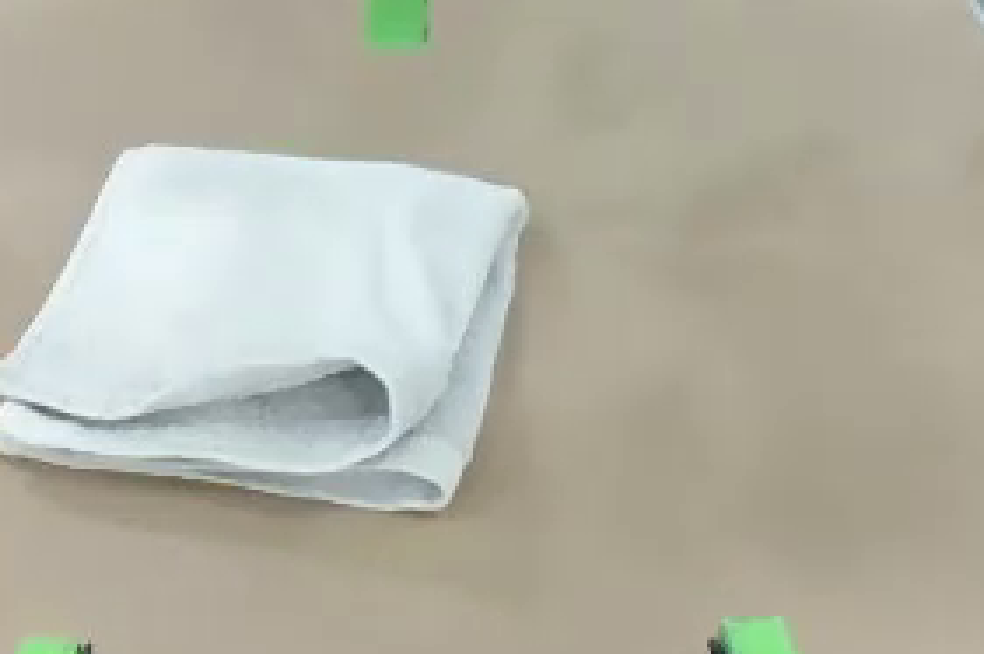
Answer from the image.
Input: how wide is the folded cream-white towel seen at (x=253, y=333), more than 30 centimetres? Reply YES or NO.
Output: NO
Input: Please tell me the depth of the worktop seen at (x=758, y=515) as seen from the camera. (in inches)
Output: roughly 17.3 inches
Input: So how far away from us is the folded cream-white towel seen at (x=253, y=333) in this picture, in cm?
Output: roughly 51.1 centimetres
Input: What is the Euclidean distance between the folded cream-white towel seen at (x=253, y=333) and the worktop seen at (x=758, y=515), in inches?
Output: roughly 8.3 inches
